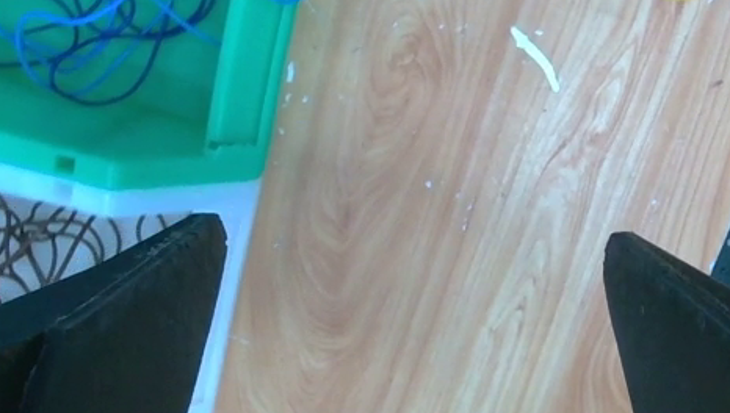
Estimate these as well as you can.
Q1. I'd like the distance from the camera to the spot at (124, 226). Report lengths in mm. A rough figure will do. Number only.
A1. 322

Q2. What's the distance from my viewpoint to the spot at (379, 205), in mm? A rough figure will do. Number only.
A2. 312

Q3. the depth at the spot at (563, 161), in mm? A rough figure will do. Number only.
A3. 298

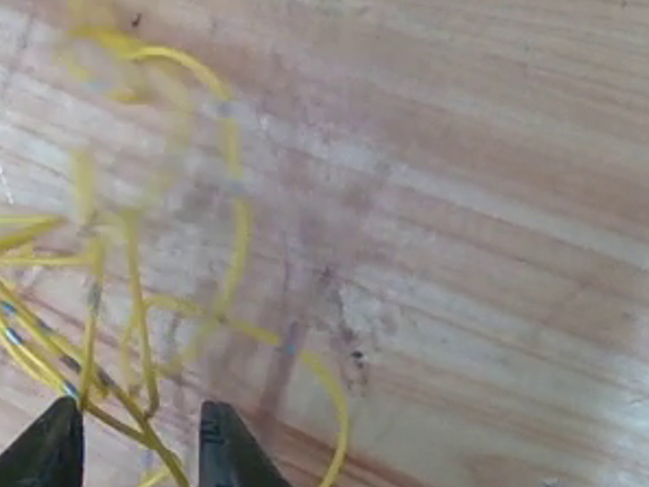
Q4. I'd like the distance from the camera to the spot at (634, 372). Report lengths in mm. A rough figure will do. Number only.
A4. 156

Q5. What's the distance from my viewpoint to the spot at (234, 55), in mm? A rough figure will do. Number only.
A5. 173

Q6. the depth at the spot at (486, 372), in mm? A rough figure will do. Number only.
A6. 162

